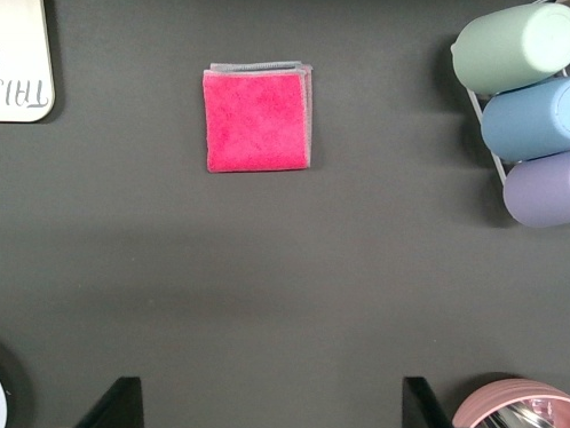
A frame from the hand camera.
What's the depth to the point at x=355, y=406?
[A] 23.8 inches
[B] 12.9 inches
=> A
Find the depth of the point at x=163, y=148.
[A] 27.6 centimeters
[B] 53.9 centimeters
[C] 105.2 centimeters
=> B
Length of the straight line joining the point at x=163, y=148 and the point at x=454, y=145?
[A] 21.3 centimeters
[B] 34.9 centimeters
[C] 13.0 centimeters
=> B
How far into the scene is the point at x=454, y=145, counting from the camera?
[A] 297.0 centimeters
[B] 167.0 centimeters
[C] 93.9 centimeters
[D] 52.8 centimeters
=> D
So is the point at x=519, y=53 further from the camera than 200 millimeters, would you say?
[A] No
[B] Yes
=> B
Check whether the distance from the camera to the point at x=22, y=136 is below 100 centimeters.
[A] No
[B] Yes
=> B
